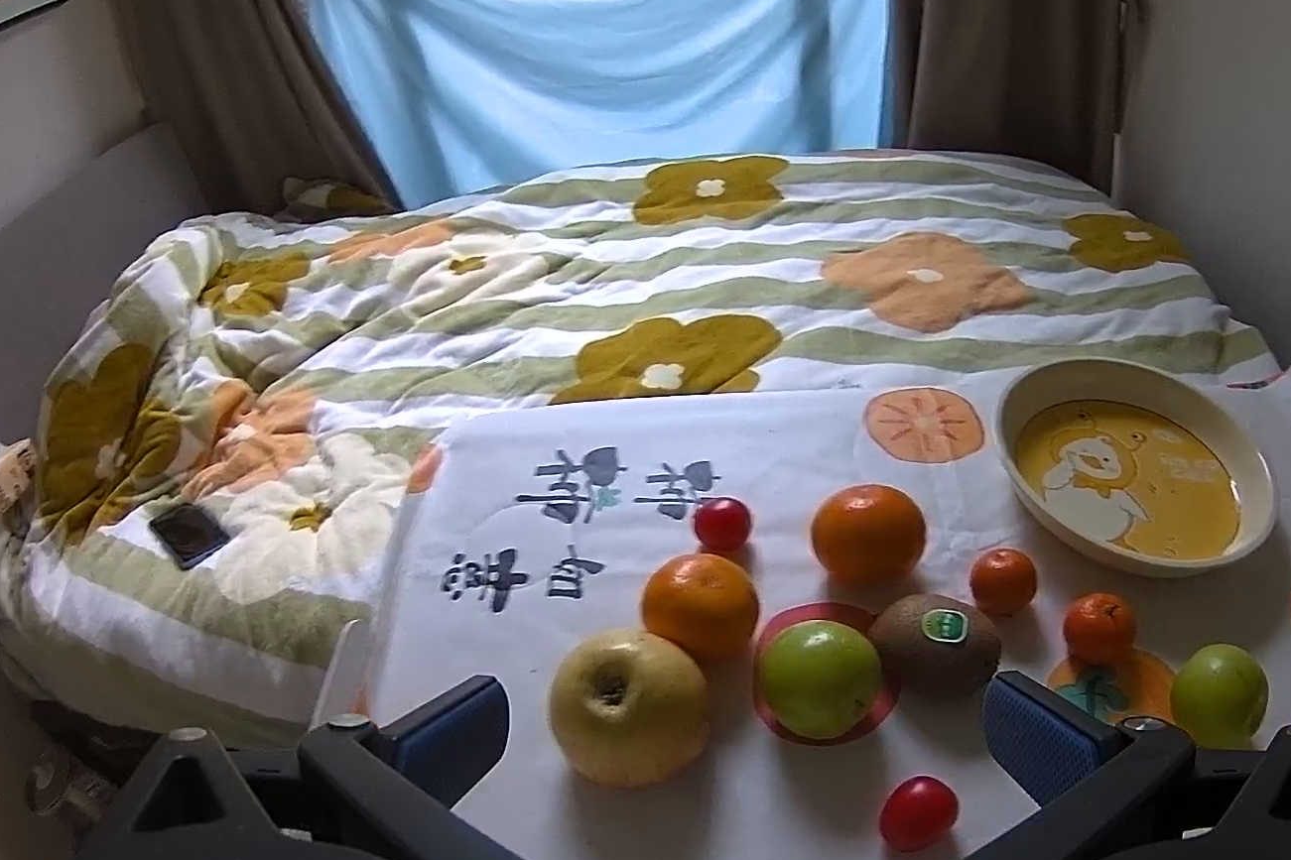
**The gripper's maximum opening is 20 cm. Is the yellow apple at x=628, y=695 narrow enough to go between the fingers? True or false?**
true

**Seen from the wrist camera, is moving the phone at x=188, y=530 toward the yellow apple at x=628, y=695 a move to the right or to the left?**
right

**Is the green apple at x=816, y=669 less than 10 cm wide from edge to edge? True or false?**
true

